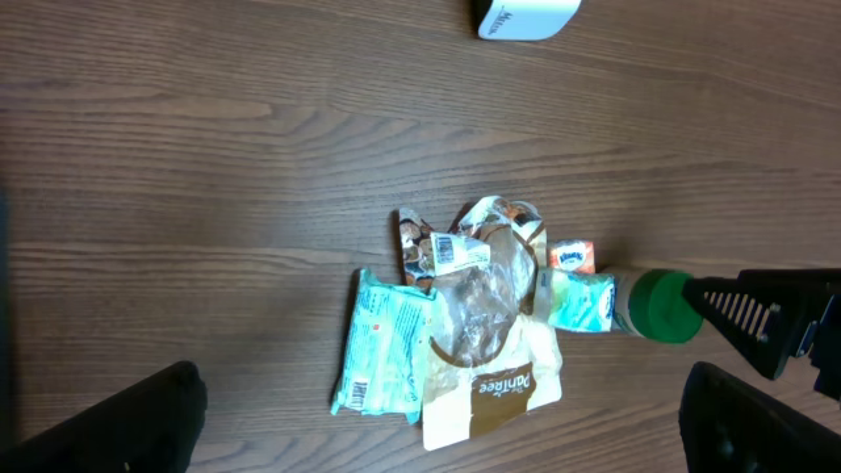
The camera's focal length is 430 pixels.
Prompt: For a two-finger grasp, how wide is the white sticker at 460,254, in inches? Tell me briefly.
Response: About 1.1 inches across.

Prompt: If I'm looking through this camera, how far away is the white sticker at 460,254, in inches? Tell me briefly.
Response: About 14.4 inches.

Prompt: how long is the white sticker at 460,254 actually, not in the image
I need it in inches. Answer in a sentence.
Response: I make the white sticker at 460,254 about 1.9 inches.

